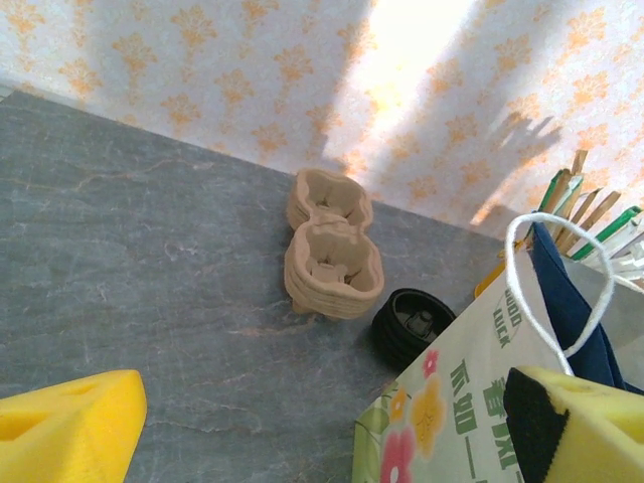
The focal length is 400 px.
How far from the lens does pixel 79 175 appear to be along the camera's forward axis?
0.49 m

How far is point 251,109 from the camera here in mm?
609

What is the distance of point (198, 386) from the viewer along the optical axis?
368mm

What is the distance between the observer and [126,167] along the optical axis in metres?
0.53

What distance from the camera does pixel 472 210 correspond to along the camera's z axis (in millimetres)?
755

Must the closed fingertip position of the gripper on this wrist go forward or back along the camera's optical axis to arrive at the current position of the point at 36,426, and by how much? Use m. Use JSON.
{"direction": "back", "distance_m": 0.027}

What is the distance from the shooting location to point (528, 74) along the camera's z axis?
22.77 inches

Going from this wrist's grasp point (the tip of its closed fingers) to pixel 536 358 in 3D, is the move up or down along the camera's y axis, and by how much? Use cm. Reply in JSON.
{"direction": "down", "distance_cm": 2.2}

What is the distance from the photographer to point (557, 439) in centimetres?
7.3

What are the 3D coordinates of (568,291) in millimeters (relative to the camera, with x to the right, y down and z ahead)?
(126, 25, 197)

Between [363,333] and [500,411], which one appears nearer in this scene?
[500,411]

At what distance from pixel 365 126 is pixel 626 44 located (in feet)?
1.23

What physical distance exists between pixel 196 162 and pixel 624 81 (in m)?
0.65

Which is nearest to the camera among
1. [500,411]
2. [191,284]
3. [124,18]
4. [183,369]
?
[500,411]

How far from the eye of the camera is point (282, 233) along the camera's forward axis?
552mm

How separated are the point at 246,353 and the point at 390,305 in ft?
0.54

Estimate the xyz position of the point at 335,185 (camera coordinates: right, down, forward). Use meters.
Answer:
(0.025, -0.078, 0.547)

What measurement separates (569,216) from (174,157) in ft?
1.89

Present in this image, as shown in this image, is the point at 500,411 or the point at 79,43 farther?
the point at 79,43

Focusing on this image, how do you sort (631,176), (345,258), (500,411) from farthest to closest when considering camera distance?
(631,176), (345,258), (500,411)

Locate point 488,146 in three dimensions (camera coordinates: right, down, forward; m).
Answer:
(0.287, -0.161, 0.659)

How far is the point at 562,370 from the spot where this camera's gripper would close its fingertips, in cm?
13.7

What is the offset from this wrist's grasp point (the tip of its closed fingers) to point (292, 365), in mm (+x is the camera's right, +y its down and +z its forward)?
(-27, 96, 325)

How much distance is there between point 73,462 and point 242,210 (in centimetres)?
49.5

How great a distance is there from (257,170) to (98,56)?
27.1 cm

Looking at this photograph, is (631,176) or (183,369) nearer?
(183,369)

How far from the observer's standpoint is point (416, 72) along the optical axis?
57.5cm
